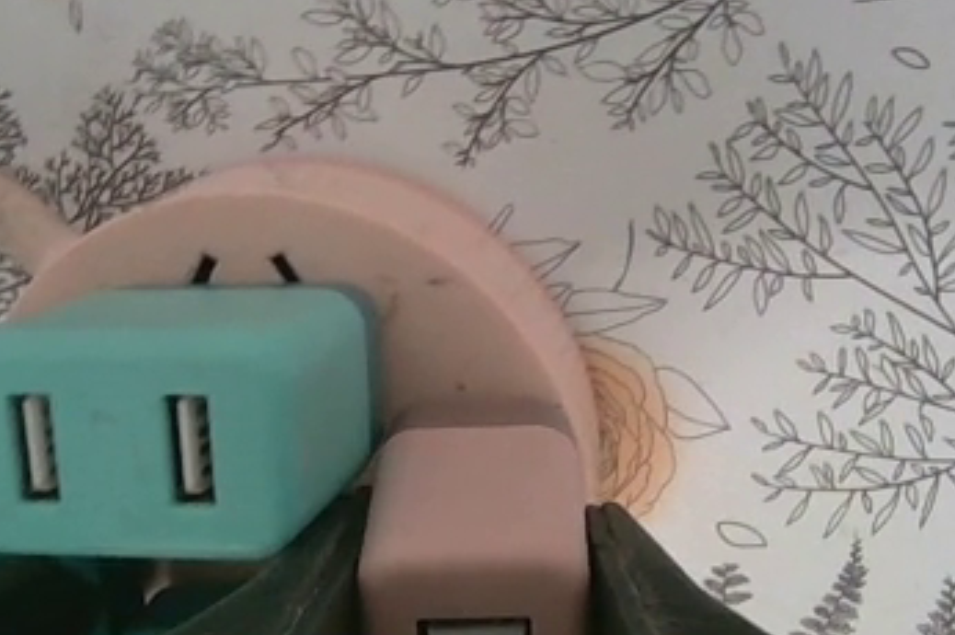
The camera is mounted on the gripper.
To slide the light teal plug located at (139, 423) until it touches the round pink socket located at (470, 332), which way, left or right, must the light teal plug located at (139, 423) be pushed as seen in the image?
Right

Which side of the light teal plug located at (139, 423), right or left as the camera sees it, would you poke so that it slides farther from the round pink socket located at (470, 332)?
Right

